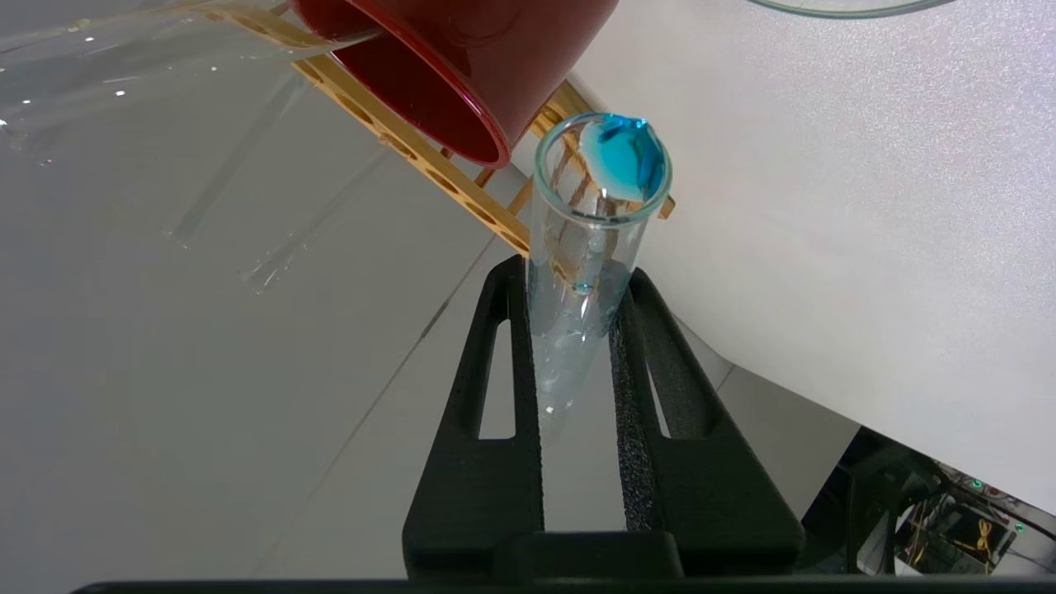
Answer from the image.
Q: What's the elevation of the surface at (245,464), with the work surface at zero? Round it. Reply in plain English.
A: Its height is 40 cm.
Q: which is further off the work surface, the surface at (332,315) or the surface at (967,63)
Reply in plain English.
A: The surface at (332,315) is higher.
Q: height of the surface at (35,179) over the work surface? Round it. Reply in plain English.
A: It's 25 cm up.
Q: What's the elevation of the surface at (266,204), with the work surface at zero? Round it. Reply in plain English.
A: Its height is 18 cm.
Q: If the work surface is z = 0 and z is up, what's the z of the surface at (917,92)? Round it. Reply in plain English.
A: It's 0 cm up.
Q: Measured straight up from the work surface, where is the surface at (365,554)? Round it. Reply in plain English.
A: It's 45 cm up.
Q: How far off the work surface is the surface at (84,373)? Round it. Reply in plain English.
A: Its height is 38 cm.
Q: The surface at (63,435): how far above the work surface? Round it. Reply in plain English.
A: It's 43 cm up.
